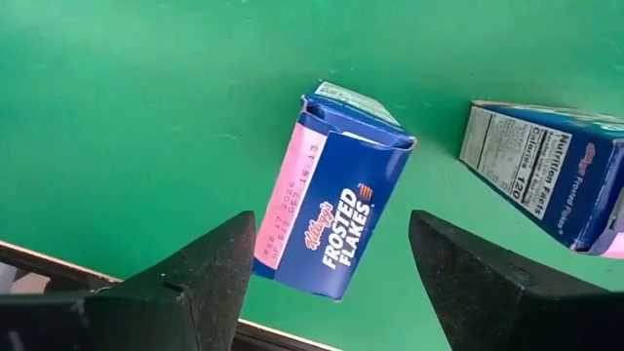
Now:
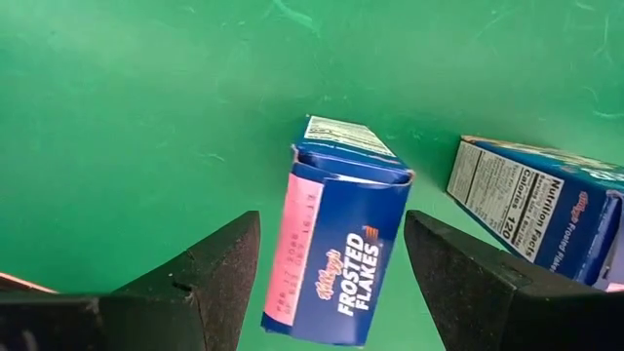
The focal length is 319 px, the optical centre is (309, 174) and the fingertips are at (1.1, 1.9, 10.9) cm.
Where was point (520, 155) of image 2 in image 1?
[530, 114]
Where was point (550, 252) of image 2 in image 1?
[558, 207]
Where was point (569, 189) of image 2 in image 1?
[577, 142]
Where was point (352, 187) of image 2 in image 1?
[354, 144]
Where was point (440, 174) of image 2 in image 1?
[451, 141]
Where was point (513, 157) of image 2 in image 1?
[522, 116]
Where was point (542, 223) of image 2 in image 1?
[551, 180]
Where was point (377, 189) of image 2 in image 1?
[378, 150]
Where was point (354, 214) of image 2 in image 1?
[352, 171]
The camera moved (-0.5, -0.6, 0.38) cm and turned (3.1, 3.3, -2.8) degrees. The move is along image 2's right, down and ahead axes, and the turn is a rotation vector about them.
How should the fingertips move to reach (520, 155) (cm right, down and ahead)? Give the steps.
Match in image 1: (530, 114)
Lens distortion: small
Without the rotation = (530, 114) rotated by (-3.1, -3.3, 2.8) degrees = (504, 143)
Disparity in x = 504 − 520 = -16 px
Pixels from centre = 504 − 309 = 195 px
Depth = (focal length × move right − pixels from centre × move ahead) ÷ disparity = (319 × (-0.5) − 195 × 0.38) ÷ (-16) = (-159.5 − 74.1) ÷ (-16) = -233.6 ÷ (-16) = 14.6 cm
Right of the camera = (x − centre x) × depth ÷ focal length = (520 − 309) × 14.6 ÷ 319 = 9.7 cm
Down from the camera = (y − centre y) × depth ÷ focal length = (155 − 174) × 14.6 ÷ 319 = -0.9 cm
Offset = (right, down, depth) − fingertips = (9.7, -0.9, 14.6) − (1.1, 1.9, 10.9) = (8.6, -2.8, 3.7) cm
Would closing now pinch that exact spot? no
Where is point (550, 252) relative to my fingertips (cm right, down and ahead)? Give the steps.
Match in image 1: (558, 207)
Lens distortion: small
Without the rotation = (558, 207) rotated by (-3.1, -3.3, 2.8) degrees = (529, 234)
Disparity in x = 529 − 550 = -21 px
Pixels from centre = 529 − 309 = 220 px
Depth = (focal length × move right − pixels from centre × move ahead) ÷ disparity = (319 × (-0.5) − 220 × 0.38) ÷ (-21) = (-159.5 − 83.6) ÷ (-21) = -243.1 ÷ (-21) = 11.6 cm
Right of the camera ≈ 8.9 cm
Down from the camera ≈ 2.9 cm
Offset = (right, down, depth) − fingertips = (8.9, 2.9, 11.6) − (1.1, 1.9, 10.9) = (7.8, 1.0, 0.7) cm
Would closing now pinch that exact spot? no
